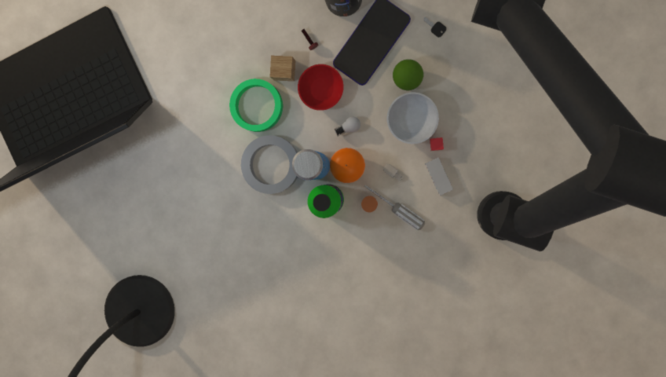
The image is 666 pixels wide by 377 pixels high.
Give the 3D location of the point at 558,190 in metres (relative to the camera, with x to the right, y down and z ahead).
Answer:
(0.269, 0.002, 0.710)

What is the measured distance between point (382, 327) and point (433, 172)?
31.2cm

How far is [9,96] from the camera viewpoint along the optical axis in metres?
1.181

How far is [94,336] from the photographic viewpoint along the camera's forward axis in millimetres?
1189

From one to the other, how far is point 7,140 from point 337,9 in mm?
703

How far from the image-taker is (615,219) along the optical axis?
3.583 ft

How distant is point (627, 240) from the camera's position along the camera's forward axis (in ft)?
3.579

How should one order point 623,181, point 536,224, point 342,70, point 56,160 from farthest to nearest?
point 342,70 → point 56,160 → point 536,224 → point 623,181

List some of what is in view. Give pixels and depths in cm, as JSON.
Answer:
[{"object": "screwdriver", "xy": [404, 213], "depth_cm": 110.5}, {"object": "phone", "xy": [371, 41], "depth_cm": 111.6}, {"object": "cylinder", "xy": [369, 203], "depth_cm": 111.2}, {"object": "block", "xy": [283, 68], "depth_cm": 110.1}]

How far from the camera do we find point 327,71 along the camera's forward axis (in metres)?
1.117

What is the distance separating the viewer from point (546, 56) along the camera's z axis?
65.2 centimetres

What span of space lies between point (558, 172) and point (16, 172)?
0.991 meters

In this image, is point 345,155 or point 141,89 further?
point 141,89

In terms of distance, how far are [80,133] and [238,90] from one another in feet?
1.082

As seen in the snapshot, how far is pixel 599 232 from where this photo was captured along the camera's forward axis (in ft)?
3.593

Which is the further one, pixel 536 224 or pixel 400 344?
pixel 400 344

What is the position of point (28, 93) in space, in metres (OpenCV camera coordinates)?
(-0.602, -0.187, 1.176)

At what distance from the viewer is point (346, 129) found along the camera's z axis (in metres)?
1.109
